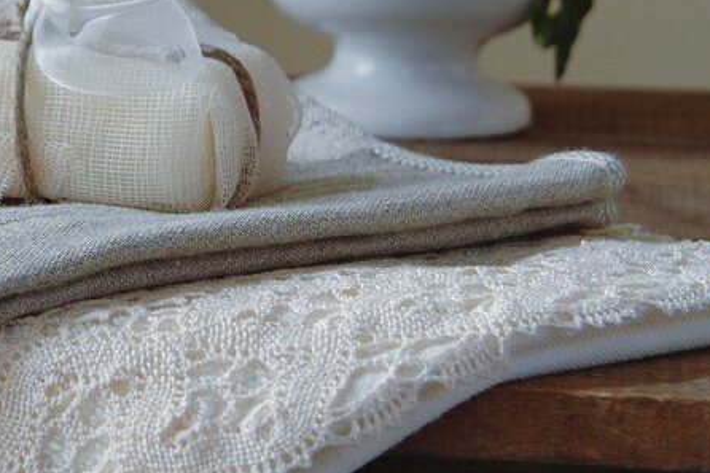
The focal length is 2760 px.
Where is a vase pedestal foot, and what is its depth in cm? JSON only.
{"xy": [417, 88], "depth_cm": 75.5}
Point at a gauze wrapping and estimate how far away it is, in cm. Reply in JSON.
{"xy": [70, 131], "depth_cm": 57.6}
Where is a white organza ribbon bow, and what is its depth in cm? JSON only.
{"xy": [58, 5], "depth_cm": 59.5}
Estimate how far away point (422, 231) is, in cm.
56.0
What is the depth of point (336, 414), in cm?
48.4
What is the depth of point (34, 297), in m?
0.511
